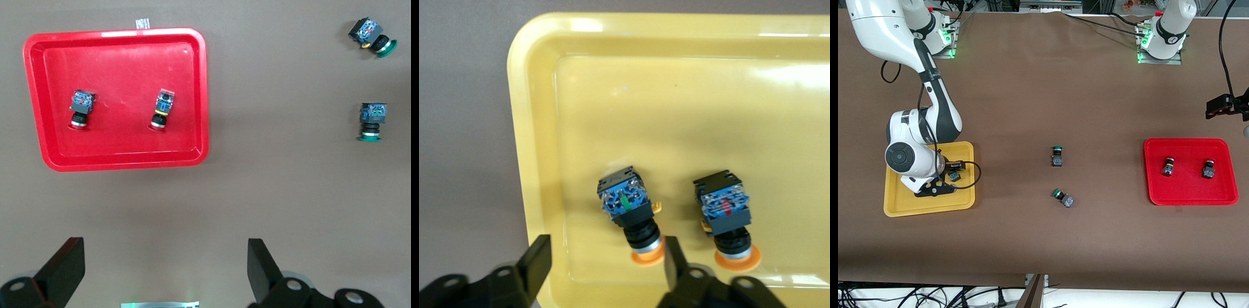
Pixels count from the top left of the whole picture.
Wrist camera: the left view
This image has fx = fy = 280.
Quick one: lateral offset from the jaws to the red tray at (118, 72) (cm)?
In the left-right direction, the red tray at (118, 72) is displaced from the claw by 11.8 cm to the left.
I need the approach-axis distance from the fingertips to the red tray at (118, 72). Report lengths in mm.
The axial distance from the jaws to the red tray at (118, 72) is 385 mm.
